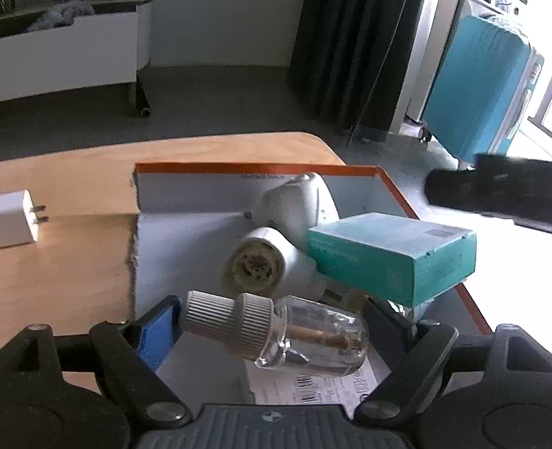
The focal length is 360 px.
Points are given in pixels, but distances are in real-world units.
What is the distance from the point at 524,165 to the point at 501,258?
3.618 feet

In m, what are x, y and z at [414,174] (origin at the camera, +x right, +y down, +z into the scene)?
(0.487, -0.173, 1.205)

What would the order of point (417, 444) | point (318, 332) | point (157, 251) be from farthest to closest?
point (157, 251) > point (318, 332) > point (417, 444)

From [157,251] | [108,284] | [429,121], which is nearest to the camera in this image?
[108,284]

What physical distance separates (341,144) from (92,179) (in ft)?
3.42

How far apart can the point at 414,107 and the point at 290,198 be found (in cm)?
152.9

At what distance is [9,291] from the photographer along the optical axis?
0.697 ft

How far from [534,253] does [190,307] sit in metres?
1.31

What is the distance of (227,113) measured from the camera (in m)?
1.28

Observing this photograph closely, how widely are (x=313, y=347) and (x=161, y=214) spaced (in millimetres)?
218

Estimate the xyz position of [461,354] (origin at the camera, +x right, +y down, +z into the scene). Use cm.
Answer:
(4.9, 3.4, 8.2)

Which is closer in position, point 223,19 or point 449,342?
point 449,342

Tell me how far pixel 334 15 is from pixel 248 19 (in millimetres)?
417

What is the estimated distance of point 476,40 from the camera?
3.481ft

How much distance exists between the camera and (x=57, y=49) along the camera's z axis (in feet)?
2.64

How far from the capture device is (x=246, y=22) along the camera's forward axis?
137.5 cm

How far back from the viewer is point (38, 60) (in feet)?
2.61

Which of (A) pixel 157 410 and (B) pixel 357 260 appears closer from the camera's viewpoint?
(A) pixel 157 410

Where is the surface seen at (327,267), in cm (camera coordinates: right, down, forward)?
(3.4, 2.8, 23.4)

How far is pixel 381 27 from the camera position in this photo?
99.3 cm

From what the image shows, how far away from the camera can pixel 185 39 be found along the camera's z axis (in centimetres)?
134.9

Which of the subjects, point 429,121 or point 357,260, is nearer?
point 357,260

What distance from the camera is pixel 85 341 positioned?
0.09 meters
